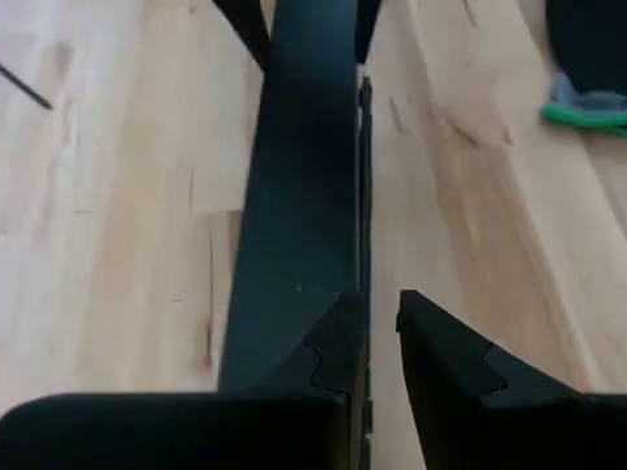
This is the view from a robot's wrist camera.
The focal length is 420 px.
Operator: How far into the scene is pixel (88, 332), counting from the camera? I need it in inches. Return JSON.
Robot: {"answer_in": 9.3}
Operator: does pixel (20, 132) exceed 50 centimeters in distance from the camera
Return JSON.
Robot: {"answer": false}
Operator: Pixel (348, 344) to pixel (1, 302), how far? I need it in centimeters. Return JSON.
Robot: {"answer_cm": 25.4}
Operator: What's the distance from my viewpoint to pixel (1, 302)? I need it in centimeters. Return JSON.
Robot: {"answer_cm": 25.1}
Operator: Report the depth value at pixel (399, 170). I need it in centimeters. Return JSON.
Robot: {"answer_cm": 27.1}
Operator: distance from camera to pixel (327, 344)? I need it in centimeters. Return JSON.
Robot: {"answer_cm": 7.4}
